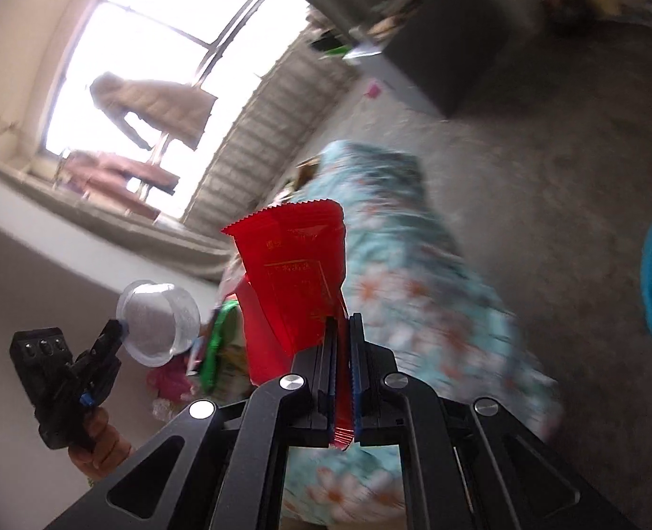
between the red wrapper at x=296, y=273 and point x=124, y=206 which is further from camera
Point x=124, y=206 is more distant.
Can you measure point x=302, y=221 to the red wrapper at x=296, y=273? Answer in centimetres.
roughly 2.1 centimetres
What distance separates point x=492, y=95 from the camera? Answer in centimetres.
84.6 centimetres from the camera.
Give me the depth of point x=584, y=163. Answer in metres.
Estimated at 0.513 metres.
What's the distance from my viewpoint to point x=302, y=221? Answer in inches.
4.5 inches.
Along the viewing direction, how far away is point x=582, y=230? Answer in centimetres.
Maybe 49.7 centimetres.
